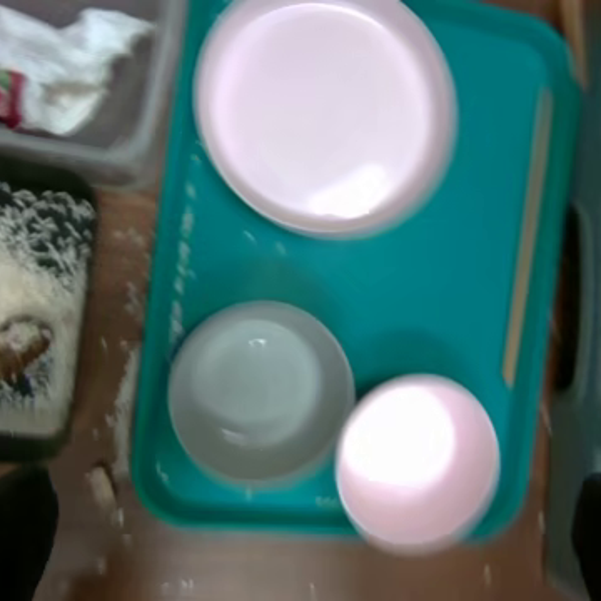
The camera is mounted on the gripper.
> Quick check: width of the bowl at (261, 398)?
~128 millimetres
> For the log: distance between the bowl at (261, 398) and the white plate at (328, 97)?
~225 millimetres
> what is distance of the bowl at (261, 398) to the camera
~399 millimetres
